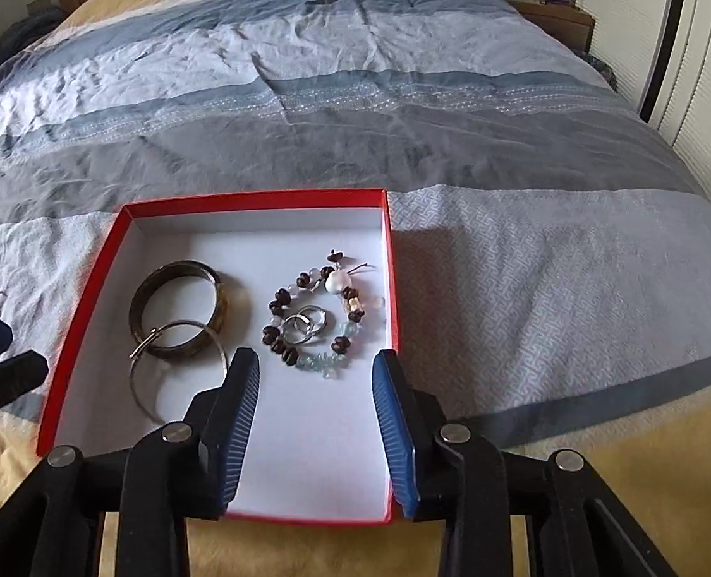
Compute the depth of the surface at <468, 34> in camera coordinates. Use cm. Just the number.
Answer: 56.1
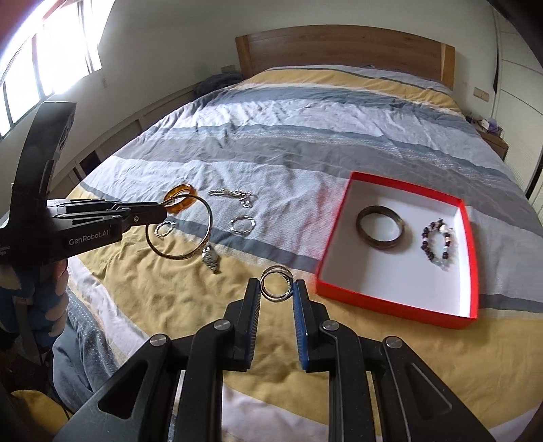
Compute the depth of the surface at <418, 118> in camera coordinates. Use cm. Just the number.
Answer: 60.6
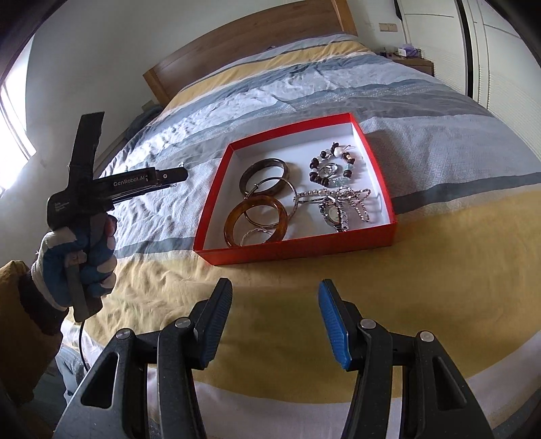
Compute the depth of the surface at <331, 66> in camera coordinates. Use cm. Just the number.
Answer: 69.6
